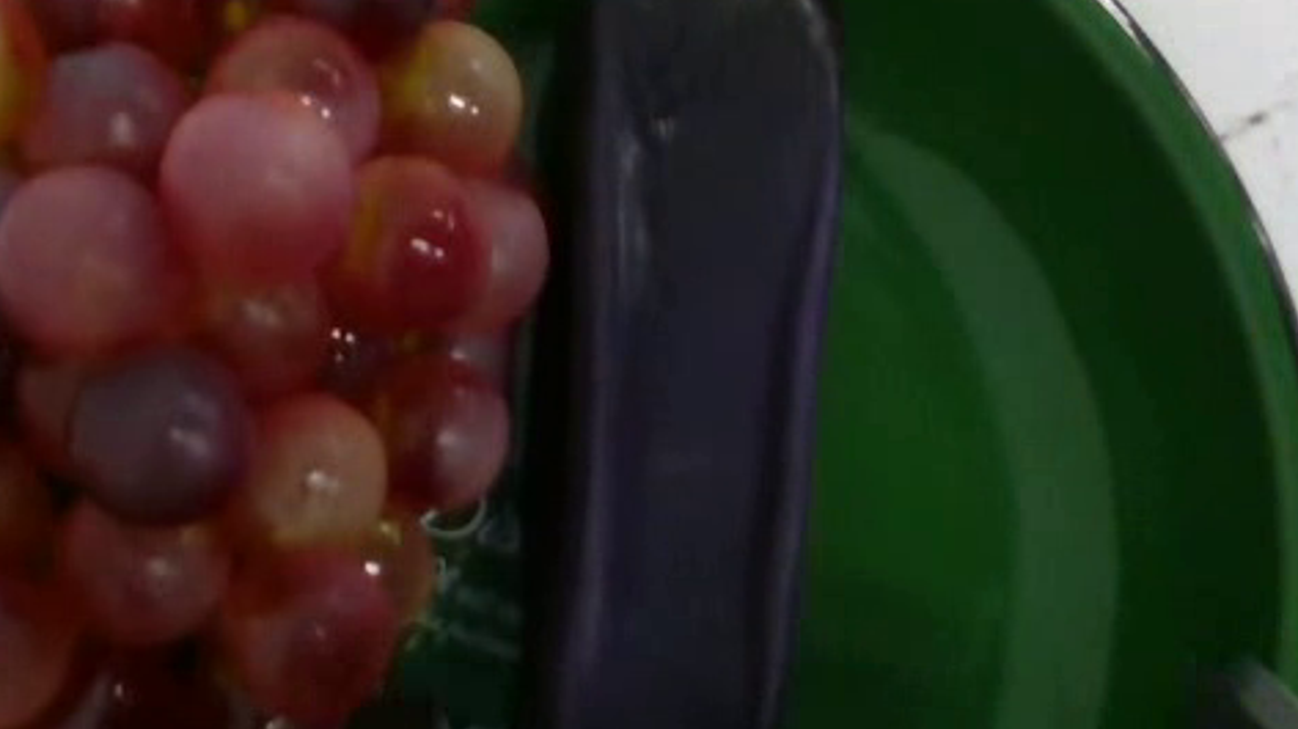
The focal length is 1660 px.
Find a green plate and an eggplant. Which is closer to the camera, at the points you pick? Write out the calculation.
Green plate: pixel (1087, 559), depth ~ 24.1 cm
Eggplant: pixel (683, 425), depth ~ 21.2 cm
Compare the depths: 21.2 < 24.1
Answer: eggplant
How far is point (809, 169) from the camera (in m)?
0.22
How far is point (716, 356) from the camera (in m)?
0.21
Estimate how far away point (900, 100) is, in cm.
25.1
